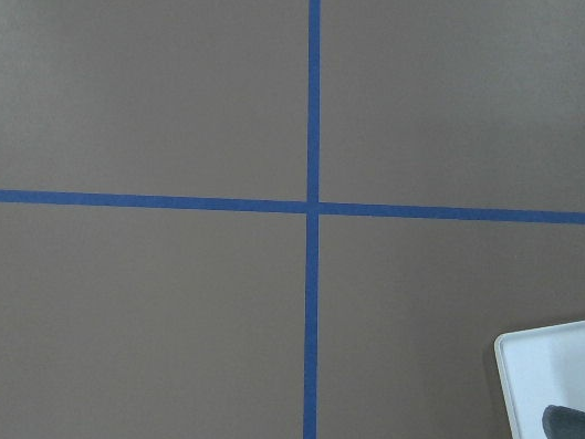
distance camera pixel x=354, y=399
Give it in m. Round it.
0.39 metres

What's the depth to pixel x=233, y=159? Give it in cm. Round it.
42 centimetres

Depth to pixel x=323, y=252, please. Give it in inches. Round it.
16 inches

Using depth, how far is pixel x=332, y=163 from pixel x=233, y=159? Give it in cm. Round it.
8 centimetres

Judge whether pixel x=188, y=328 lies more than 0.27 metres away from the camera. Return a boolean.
true

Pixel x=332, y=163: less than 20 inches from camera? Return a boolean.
true

